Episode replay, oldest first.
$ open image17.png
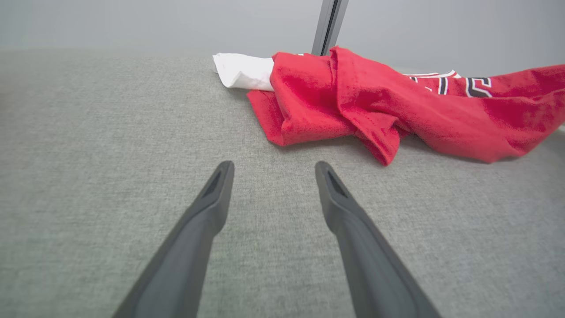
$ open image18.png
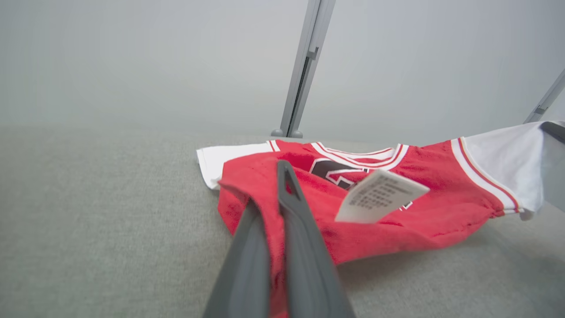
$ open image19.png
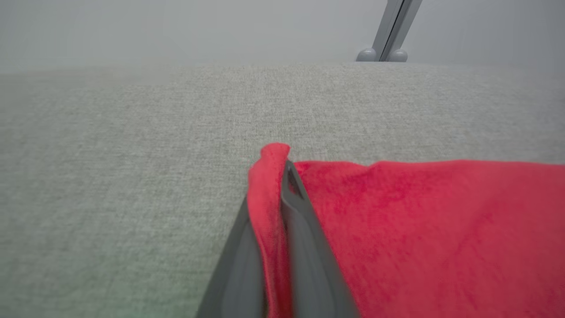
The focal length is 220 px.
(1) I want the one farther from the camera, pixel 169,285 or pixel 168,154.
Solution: Pixel 168,154
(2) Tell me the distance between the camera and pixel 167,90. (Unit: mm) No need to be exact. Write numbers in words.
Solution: One hundred fifty-two millimetres
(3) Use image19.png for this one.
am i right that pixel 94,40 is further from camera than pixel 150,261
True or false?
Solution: True
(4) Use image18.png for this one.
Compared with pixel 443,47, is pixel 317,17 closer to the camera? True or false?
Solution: True
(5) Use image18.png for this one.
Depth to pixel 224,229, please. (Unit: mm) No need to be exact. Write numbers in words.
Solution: One hundred ninety-eight millimetres
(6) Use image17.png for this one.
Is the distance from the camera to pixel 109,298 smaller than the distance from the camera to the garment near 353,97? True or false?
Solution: True
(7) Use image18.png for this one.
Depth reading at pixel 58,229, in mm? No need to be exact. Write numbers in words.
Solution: One hundred sixty-nine millimetres
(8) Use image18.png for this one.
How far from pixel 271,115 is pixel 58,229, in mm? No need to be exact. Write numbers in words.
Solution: Five hundred sixty-two millimetres
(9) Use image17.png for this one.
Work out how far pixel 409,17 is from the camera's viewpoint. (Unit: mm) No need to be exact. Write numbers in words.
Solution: Five hundred seventy-five millimetres
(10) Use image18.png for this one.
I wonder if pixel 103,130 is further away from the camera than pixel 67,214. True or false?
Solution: True
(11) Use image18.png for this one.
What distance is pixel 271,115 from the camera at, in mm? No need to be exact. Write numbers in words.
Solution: Six hundred seventy-eight millimetres
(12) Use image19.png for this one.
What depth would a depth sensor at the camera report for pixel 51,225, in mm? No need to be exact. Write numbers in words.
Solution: Eighty-five millimetres
